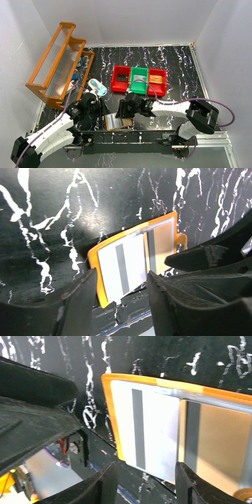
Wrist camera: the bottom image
Q: How deep is the pale card at <149, 430> relative to the fingertips, in the gripper's pointing direction (inches)? Use a full sentence.
A: Only counting the approach direction, the pale card at <149, 430> is forward of the fingertip plane by 1.9 in.
Q: What's the forward offset of the tan card at <224, 444> from the fingertips along the tool axis (inches)? Use a full sentence.
A: The forward distance from the fingertips along the gripper's axis to the tan card at <224, 444> is 0.4 in.
Q: Quick one: lateral offset from the jaws to the tan card at <224, 444> (inches)? Use a full sentence.
A: The side offset from the fingertips to the tan card at <224, 444> works out to 2.3 in right.
Q: Work out how far left or right the pale card at <149, 430> is from the claw. (in inches) Use a full sentence.
A: The left-right offset of the pale card at <149, 430> with respect to the end effector is 0.1 in right.
